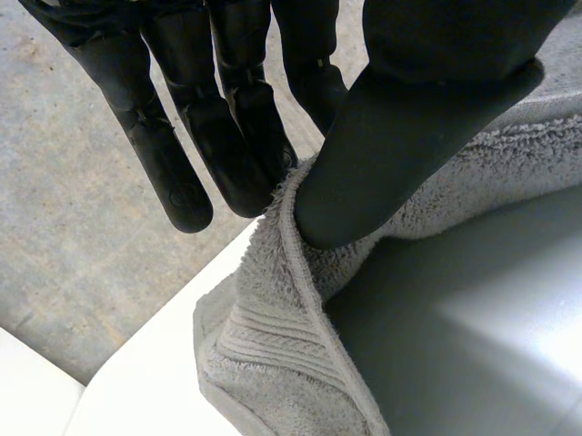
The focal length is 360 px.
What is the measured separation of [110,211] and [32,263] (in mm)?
136

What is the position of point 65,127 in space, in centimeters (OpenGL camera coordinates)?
(-33.7, 14.0, -52.7)

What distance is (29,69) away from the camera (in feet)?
1.656

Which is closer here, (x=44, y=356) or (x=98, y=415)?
(x=98, y=415)

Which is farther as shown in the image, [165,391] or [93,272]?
[93,272]

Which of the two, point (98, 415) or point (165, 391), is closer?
point (165, 391)

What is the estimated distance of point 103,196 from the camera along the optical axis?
0.555 metres

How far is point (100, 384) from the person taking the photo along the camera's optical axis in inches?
20.44

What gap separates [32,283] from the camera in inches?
21.23

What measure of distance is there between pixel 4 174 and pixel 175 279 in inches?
11.43

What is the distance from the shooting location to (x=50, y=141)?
0.523 metres

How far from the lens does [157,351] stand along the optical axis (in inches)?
18.45

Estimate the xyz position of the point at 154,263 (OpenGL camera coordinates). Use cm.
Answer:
(-22.8, -7.1, -59.1)

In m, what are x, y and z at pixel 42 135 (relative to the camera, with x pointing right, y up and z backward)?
(-0.366, 0.125, -0.519)

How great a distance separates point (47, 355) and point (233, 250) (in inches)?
13.16

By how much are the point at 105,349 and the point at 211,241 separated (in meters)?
0.246

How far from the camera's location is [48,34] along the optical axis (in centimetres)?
50.8

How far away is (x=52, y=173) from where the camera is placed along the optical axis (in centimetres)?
52.9

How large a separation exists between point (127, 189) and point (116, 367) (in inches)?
10.69

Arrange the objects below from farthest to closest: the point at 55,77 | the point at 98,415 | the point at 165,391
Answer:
1. the point at 55,77
2. the point at 98,415
3. the point at 165,391

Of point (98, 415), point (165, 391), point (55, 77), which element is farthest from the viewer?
point (55, 77)

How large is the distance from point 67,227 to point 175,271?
0.175 metres

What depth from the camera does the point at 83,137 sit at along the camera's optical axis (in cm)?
53.6
